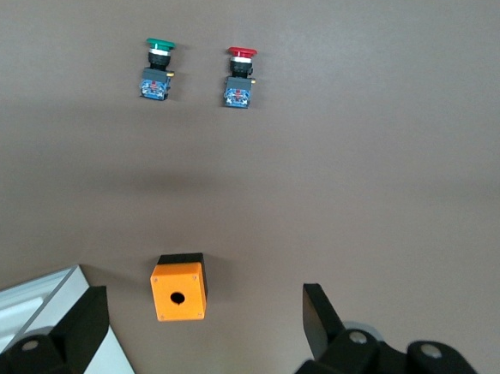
Q: Say how far the tool tip is from the red button.
[A] 33.0 centimeters
[B] 18.8 centimeters
[C] 10.7 centimeters
[D] 6.1 centimeters
A: [A] 33.0 centimeters
Q: How far is the orange box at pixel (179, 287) from my fingertips?
[A] 9.2 centimeters
[B] 14.3 centimeters
[C] 34.9 centimeters
[D] 22.4 centimeters
A: [C] 34.9 centimeters
